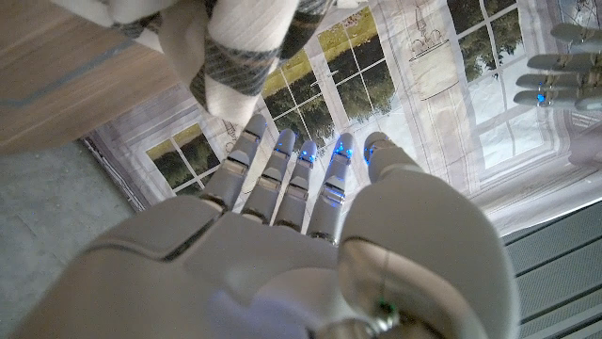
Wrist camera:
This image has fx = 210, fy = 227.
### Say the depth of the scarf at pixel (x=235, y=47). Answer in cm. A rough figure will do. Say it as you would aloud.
sixteen centimetres

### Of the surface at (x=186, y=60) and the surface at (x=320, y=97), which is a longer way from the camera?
the surface at (x=320, y=97)

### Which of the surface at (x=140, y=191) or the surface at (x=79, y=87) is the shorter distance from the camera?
the surface at (x=79, y=87)

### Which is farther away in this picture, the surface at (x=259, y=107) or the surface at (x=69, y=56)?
the surface at (x=259, y=107)

